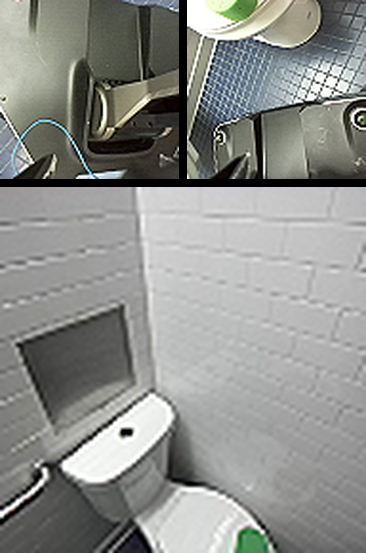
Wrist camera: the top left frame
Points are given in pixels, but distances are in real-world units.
**Question:** Any idea how far the spot at pixel x=82, y=88 is from the spot at pixel x=81, y=79?
**Answer:** 2.3cm

**Question:** distance from camera to the spot at pixel x=37, y=10?
**Answer:** 37.1cm

**Question:** Where along the depth axis is the spot at pixel x=61, y=63, counting from the camera?
**Answer:** 38.8cm

**Question:** Find the depth of the spot at pixel x=140, y=143.
**Answer:** 46.7cm

**Question:** What distance separates the spot at pixel x=103, y=8 from the camera?
**Answer:** 49.2cm

**Question:** What depth does the camera see the spot at pixel x=81, y=79 at?
**Answer:** 38.6cm

